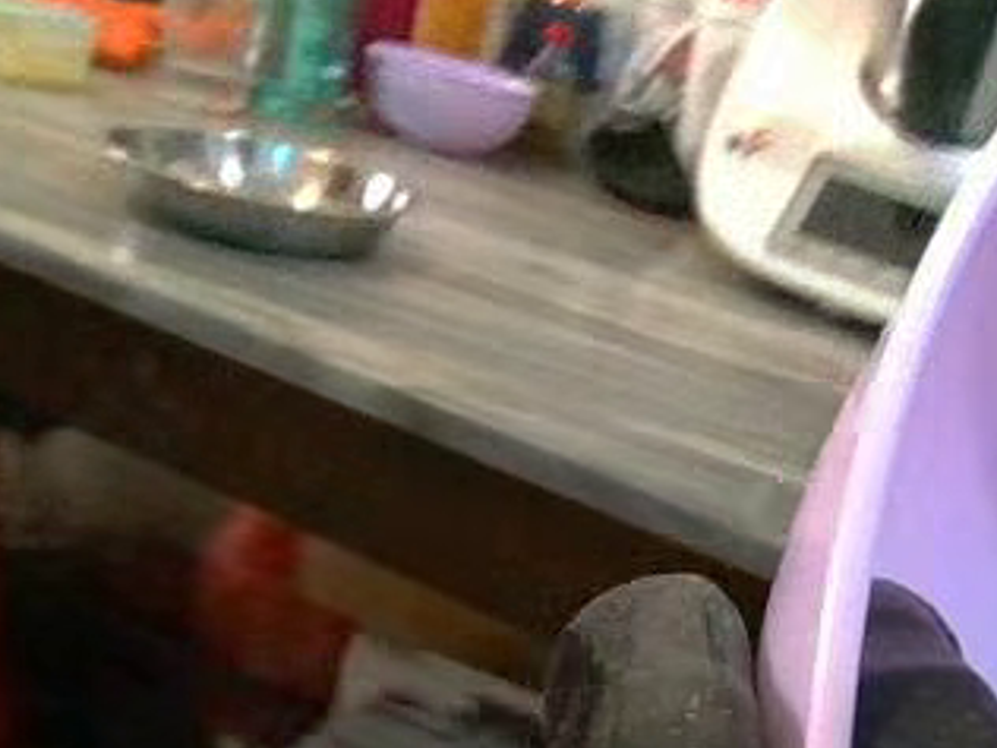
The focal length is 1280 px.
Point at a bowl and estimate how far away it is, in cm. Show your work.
Position in the image: (459, 108)
Opposite edges: (371, 85), (524, 122)
Apparent size = √((524 - 371)² + (122 - 85)²) = 157 px
Real size ≈ 12.1 cm
Depth = focal length × real size / apparent size = 1280 × 12.1 / 157 = 98.6 cm
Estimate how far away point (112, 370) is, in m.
0.57
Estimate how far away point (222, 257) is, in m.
0.59
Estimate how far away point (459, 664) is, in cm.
107.4
